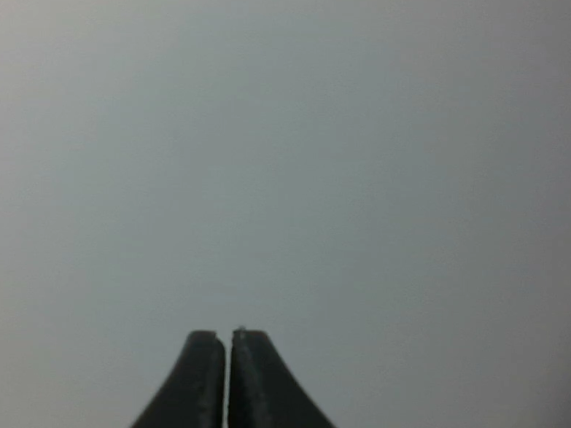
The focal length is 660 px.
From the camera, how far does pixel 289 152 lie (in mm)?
379

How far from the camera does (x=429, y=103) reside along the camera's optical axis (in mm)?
397

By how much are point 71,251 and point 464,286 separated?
23.5 cm

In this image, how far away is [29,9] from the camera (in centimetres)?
33.0

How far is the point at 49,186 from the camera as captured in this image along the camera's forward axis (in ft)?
1.15

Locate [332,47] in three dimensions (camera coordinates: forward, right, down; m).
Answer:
(0.379, 0.026, -0.094)

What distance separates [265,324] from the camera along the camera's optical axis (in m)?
0.39

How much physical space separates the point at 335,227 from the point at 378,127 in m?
0.06

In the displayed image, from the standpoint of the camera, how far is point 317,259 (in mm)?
390

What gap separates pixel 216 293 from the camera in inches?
14.82

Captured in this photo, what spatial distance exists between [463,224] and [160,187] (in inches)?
7.18

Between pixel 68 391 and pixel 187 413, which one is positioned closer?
pixel 187 413

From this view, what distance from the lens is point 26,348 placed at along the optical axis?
35.3cm

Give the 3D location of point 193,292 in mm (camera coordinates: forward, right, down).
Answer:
(373, -52, 45)

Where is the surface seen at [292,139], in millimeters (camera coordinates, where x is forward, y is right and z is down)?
(378, 4, -43)

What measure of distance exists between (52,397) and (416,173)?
246 millimetres

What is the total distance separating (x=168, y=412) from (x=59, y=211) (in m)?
0.29

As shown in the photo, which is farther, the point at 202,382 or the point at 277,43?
the point at 277,43

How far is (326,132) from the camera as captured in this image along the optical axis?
38.3 centimetres

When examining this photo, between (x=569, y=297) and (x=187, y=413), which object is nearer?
(x=187, y=413)

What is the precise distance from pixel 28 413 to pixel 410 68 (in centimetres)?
29.3
